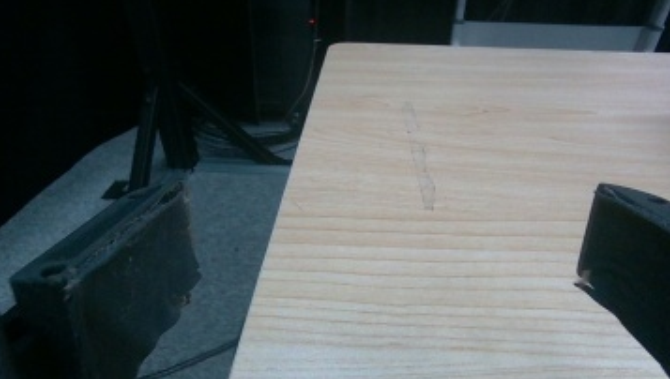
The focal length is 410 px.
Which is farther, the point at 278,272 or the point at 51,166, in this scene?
the point at 51,166

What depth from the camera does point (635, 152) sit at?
259mm

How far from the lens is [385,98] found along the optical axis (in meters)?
0.328

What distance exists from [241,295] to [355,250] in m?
0.654

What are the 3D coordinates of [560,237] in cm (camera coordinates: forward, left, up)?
(19.5, -11.0, -2.3)

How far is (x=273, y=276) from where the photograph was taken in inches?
6.98

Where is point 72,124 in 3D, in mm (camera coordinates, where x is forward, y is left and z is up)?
(1105, 702, 173)

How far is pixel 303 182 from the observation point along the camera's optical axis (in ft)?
0.765

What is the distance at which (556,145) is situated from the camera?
0.268 metres

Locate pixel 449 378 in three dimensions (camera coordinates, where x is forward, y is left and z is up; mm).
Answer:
(139, -39, -65)

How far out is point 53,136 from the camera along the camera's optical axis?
1.060 metres

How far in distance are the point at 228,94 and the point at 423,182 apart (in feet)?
3.817

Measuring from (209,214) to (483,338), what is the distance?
0.923 meters

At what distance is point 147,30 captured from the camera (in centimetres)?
89.2

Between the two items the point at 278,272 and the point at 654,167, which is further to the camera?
the point at 654,167

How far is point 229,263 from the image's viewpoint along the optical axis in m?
0.867

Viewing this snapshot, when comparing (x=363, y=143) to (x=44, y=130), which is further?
(x=44, y=130)

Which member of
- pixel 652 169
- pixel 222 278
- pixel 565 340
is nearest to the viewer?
pixel 565 340

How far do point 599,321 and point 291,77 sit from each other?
3.906 ft

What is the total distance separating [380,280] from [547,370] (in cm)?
6.9

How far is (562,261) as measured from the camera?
182 millimetres

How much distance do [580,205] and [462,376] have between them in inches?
5.14

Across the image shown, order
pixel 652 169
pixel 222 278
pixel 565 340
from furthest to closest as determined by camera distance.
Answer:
pixel 222 278 > pixel 652 169 > pixel 565 340
